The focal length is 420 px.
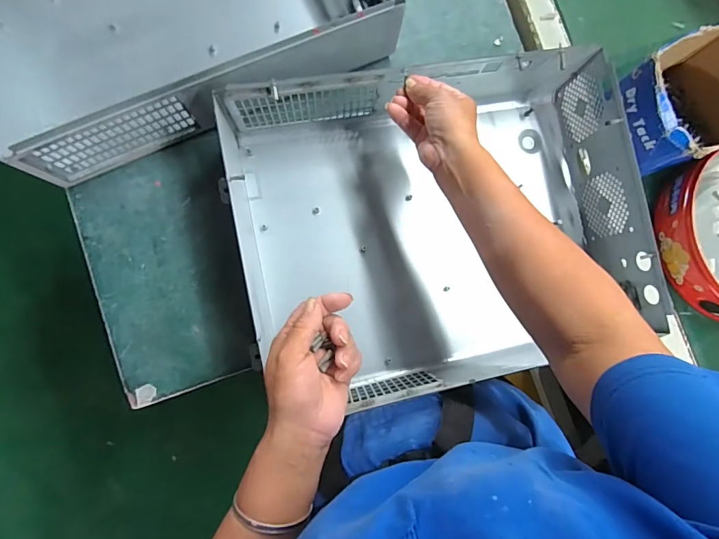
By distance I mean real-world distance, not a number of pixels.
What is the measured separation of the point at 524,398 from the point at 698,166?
367mm

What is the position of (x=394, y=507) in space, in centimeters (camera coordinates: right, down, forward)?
(2.1, 13.9, 24.2)

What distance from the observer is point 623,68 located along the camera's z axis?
560mm

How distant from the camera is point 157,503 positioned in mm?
1176

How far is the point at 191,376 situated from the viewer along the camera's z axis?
491 millimetres

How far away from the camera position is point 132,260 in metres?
0.507

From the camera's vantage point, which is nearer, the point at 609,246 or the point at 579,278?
the point at 579,278

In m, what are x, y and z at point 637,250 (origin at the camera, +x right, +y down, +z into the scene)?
(0.314, -0.021, 0.447)

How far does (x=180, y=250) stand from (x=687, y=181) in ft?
2.082

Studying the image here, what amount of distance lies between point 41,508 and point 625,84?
1578 millimetres

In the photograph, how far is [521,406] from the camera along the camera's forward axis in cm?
43.4

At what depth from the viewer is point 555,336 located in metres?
0.305

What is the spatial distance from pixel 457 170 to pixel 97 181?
1.370 feet

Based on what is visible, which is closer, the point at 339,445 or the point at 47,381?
the point at 339,445

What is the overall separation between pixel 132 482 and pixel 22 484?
26.3 centimetres

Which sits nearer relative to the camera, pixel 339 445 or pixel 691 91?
pixel 339 445

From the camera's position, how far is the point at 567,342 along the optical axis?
297 millimetres

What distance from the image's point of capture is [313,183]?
513mm

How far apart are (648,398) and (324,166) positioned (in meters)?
0.407

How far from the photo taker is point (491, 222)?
1.105 feet

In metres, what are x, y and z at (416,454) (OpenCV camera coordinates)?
(0.051, 0.160, 0.358)

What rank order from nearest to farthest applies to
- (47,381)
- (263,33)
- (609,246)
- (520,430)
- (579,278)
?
(579,278) → (520,430) → (609,246) → (263,33) → (47,381)

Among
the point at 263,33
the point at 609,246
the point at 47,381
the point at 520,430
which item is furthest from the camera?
the point at 47,381
